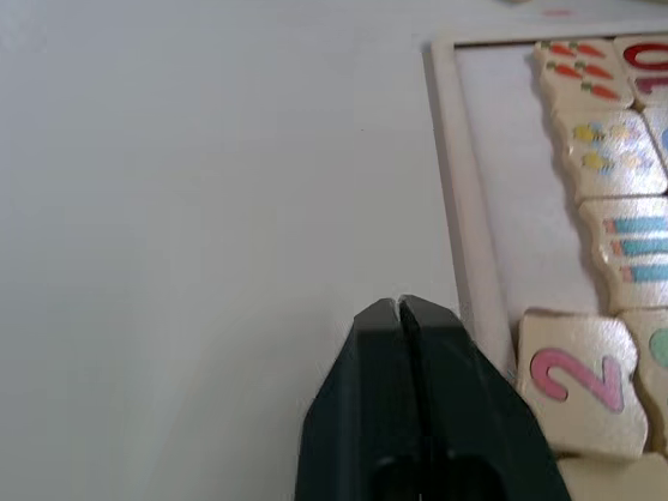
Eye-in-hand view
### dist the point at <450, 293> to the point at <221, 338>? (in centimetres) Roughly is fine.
~6 centimetres.

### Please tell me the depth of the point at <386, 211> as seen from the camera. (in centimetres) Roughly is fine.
~15 centimetres.

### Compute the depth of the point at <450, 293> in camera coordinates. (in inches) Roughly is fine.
~5 inches.

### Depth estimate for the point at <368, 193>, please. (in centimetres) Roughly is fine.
~15 centimetres.

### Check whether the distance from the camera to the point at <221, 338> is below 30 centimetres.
Yes.

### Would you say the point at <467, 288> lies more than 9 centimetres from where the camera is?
Yes.

